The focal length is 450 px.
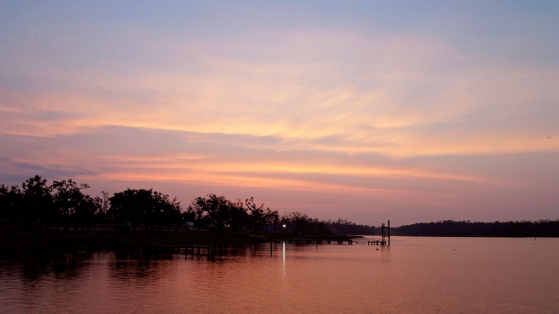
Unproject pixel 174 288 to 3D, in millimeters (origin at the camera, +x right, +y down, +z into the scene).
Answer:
(-8695, 10920, 37125)

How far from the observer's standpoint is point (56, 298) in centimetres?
3027

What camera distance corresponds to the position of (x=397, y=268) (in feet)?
201

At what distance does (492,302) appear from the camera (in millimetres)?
35125

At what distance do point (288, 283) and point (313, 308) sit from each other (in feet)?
39.4

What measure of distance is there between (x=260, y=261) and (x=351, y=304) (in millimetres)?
35209

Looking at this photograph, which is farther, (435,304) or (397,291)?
(397,291)

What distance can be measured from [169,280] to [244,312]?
15204 millimetres

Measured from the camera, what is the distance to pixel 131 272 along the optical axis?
150 ft

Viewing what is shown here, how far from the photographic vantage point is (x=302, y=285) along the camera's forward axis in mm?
41750

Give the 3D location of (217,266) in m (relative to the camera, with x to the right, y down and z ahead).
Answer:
(-7.89, 13.92, 56.75)

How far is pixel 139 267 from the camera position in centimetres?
5084

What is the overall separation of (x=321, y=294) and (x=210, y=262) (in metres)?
27.9

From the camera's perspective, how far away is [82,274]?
4306 centimetres

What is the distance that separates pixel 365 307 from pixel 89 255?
152ft

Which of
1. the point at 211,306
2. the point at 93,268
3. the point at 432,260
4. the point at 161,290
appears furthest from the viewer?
the point at 432,260

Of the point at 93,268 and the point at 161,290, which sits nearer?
the point at 161,290

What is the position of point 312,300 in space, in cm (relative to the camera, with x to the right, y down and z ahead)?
(249, 1094, 3403)

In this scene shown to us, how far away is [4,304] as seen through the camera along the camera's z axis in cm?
2762

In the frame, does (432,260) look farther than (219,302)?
Yes

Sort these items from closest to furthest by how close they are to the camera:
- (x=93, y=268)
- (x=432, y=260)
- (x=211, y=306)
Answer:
(x=211, y=306)
(x=93, y=268)
(x=432, y=260)

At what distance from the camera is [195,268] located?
176ft

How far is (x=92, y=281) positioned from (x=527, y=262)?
71258 millimetres
